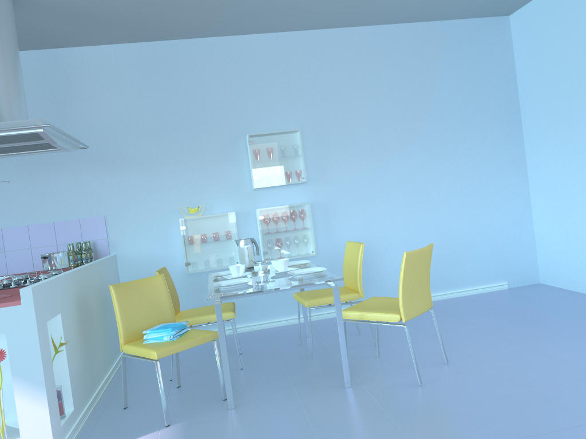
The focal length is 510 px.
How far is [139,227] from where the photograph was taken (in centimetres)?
418

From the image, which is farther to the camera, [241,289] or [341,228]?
[341,228]

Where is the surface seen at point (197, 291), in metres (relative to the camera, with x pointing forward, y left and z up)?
(4.25, 0.80, -0.61)

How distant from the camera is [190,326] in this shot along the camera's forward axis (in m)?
3.28

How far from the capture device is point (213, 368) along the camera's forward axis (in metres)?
3.39

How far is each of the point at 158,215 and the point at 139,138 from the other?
0.66 metres

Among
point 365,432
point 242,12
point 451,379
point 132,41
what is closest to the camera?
point 365,432

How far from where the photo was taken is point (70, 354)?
8.59ft

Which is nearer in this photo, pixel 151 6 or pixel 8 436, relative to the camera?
pixel 8 436

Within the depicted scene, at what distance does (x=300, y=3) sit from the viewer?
3788 millimetres

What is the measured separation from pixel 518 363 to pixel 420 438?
1.00 metres

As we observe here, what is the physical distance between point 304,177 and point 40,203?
2135 mm

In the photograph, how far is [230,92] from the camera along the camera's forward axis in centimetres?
429

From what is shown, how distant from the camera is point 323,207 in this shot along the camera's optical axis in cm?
442

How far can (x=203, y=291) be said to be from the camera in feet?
14.0

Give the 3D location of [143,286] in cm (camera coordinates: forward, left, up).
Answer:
(296, 87, -39)

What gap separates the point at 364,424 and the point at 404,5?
3.26 meters

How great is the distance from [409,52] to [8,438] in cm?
407

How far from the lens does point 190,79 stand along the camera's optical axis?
4.23 m

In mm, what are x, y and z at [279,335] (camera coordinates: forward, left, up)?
(4023, 107, -923)

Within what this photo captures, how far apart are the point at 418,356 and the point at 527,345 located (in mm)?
654

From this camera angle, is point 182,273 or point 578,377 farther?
point 182,273

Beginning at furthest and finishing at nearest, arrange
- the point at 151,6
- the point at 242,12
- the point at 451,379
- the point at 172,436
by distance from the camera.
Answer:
the point at 242,12 > the point at 151,6 > the point at 451,379 > the point at 172,436
